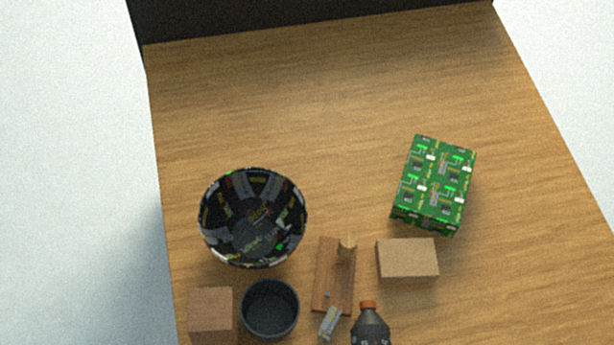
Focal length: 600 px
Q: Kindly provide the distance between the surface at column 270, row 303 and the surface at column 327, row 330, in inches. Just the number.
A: 5.3
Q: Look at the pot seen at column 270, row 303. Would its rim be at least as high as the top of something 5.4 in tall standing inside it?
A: No.
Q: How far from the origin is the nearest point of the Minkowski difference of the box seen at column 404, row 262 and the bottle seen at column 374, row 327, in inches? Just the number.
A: 1.9
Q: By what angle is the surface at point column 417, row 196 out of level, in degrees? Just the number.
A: 0
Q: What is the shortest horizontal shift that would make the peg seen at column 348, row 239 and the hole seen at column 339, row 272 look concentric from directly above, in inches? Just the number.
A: 1.7
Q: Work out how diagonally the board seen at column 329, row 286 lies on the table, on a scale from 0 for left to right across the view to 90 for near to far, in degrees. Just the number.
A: 83
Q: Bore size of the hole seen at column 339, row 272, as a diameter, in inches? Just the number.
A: 1.4
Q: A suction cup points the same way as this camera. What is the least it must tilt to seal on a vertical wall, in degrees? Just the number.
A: 60
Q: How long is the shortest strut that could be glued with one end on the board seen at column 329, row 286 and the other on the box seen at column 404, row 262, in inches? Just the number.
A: 1.4
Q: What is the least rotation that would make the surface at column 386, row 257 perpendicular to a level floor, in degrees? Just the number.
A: 90
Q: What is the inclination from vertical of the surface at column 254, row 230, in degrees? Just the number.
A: 90
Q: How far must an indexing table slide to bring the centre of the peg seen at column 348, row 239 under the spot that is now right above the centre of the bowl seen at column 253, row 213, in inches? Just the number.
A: 7.0
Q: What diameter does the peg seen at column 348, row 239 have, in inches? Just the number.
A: 1.3
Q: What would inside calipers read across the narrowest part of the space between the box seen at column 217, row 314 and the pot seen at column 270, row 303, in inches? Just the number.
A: 0.3
